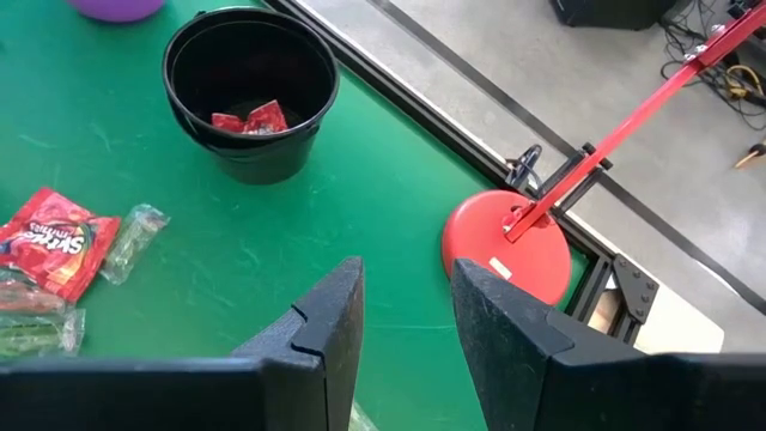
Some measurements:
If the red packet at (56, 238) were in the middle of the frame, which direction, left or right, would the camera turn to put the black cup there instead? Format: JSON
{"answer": "right"}
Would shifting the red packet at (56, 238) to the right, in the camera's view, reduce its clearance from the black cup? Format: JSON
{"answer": "yes"}
